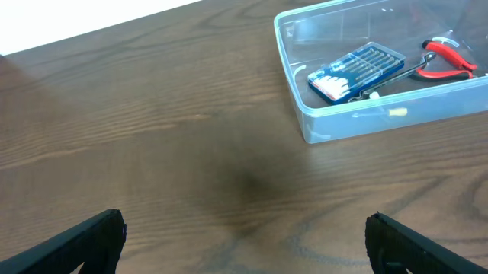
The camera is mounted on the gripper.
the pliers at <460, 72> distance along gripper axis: 29cm
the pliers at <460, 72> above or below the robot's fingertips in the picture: Above
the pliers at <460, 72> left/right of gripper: Right
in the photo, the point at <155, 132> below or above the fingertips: Above
